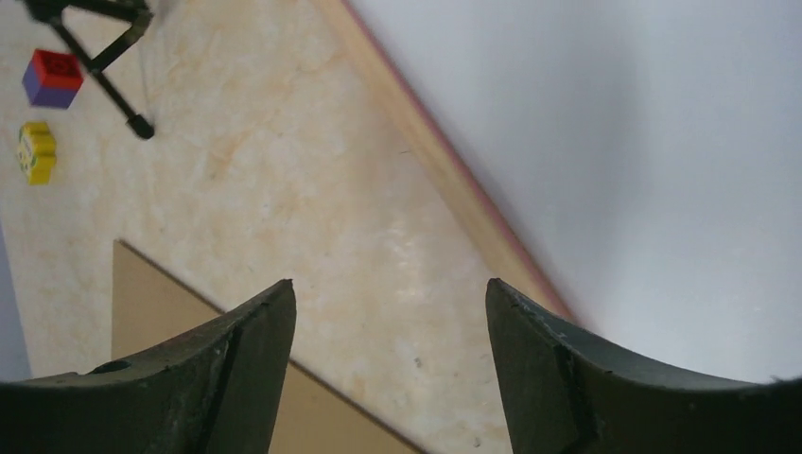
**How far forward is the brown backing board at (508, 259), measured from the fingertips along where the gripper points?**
0.040 m.

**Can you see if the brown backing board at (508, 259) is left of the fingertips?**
no

